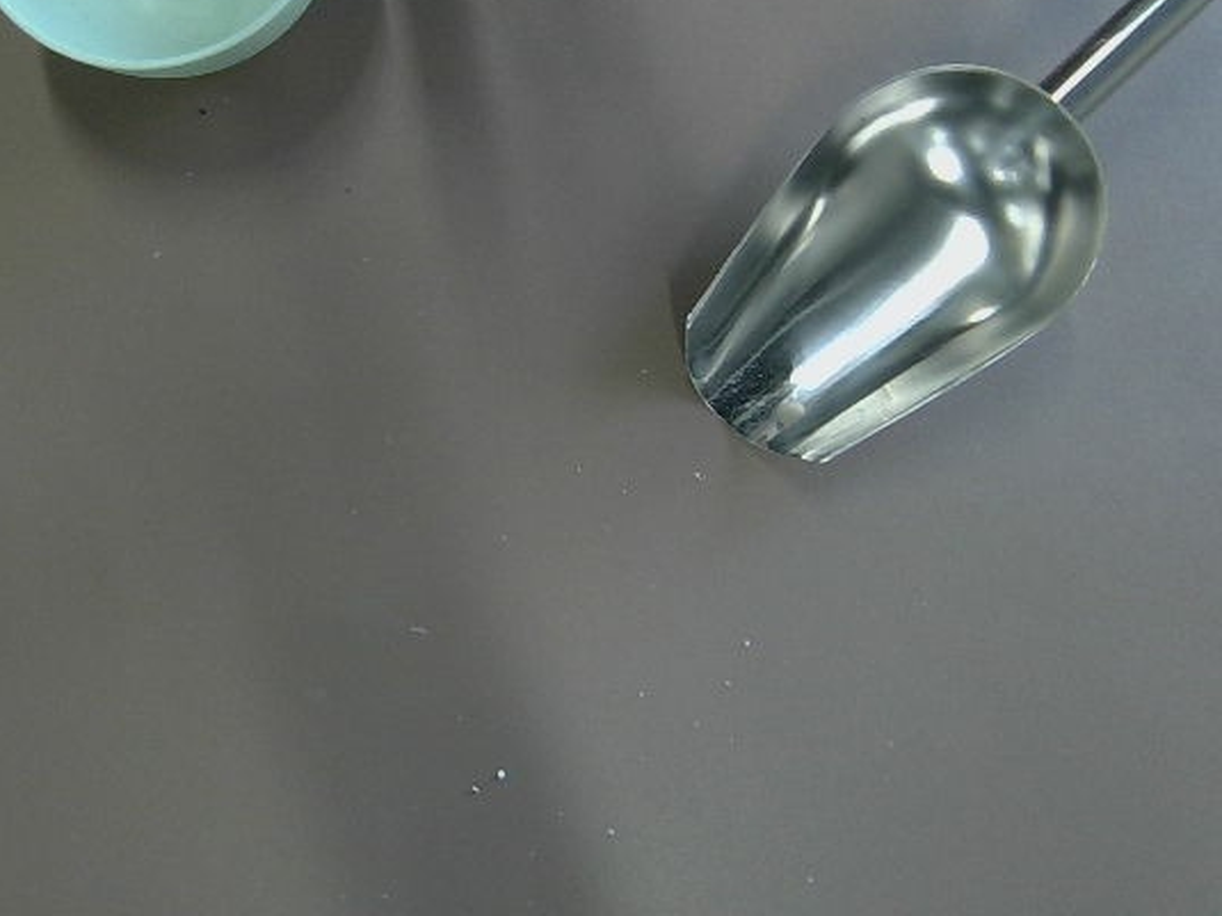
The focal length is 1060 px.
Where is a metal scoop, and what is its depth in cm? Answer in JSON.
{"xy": [930, 236], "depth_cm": 36.1}
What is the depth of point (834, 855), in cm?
37.9
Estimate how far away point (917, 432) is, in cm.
38.5
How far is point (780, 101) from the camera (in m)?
0.394
